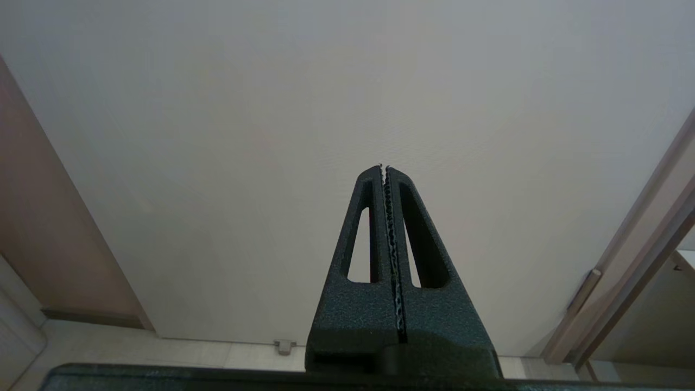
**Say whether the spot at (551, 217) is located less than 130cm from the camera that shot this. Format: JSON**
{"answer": true}

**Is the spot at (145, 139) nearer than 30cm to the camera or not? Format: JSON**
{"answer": false}

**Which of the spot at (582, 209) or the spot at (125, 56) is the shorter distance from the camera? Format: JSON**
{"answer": "spot at (125, 56)"}

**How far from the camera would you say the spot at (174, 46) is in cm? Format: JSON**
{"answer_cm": 43.0}

